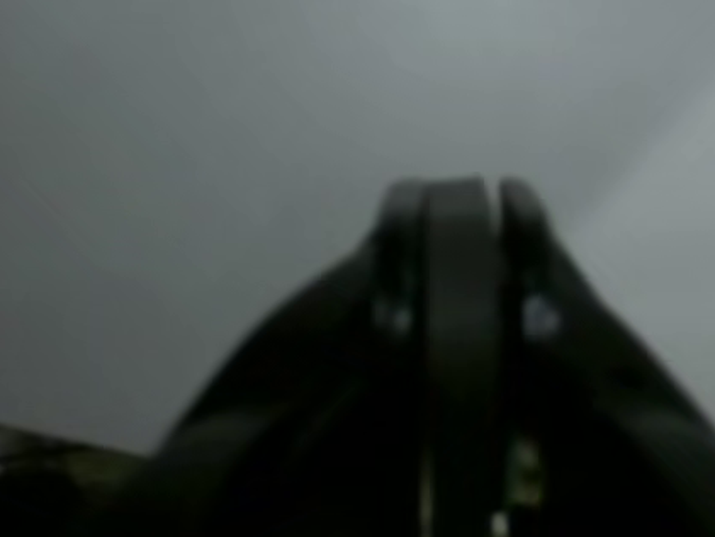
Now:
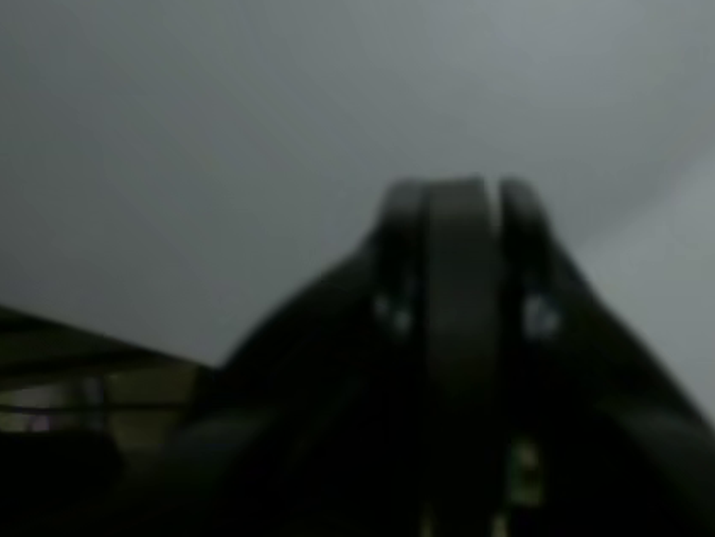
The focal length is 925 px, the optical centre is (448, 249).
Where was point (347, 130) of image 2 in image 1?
[187, 188]
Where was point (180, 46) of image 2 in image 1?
[16, 113]
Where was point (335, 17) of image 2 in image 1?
[166, 74]
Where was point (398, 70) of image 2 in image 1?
[232, 124]
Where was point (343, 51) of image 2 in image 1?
[177, 108]
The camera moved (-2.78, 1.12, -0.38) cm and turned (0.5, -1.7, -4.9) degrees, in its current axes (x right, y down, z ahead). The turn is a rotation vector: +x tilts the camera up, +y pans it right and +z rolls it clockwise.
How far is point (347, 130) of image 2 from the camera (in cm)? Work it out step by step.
Same point in image 1: (187, 188)
Lens distortion: small
Corrected for the turn = (187, 188) rotated by (-0.5, 1.7, 4.9) degrees = (222, 176)
Shift in x = 222 − 347 = -125 px
Pixels from centre = 222 − 448 = -226 px
Depth = (focal length × move right − pixels from centre × move ahead) ÷ shift = (925 × (-2.78) − (-226) × (-0.38)) ÷ (-125) = (-2571.5 − 85.88) ÷ (-125) = -2657.38 ÷ (-125) = 21.3 cm
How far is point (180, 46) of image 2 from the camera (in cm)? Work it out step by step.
Same point in image 1: (16, 113)
Lens distortion: small
Corrected for the turn = (16, 113) rotated by (-0.5, 1.7, 4.9) degrees = (62, 88)
Shift in x = 62 − 180 = -118 px
Pixels from centre = 62 − 448 = -386 px
Depth = (focal length × move right − pixels from centre × move ahead) ÷ shift = (925 × (-2.78) − (-386) × (-0.38)) ÷ (-118) = (-2571.5 − 146.68) ÷ (-118) = -2718.18 ÷ (-118) = 23.0 cm
